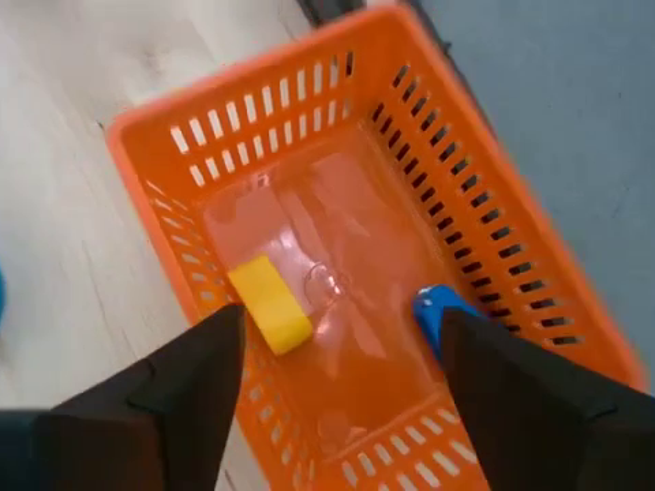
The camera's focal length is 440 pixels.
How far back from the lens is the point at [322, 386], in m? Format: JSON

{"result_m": 0.179}

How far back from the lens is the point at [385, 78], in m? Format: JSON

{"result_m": 0.178}

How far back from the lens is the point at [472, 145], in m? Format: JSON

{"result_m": 0.155}

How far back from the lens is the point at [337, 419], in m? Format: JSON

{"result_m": 0.177}

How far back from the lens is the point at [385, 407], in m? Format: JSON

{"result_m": 0.180}

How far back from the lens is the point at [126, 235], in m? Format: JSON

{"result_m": 0.186}

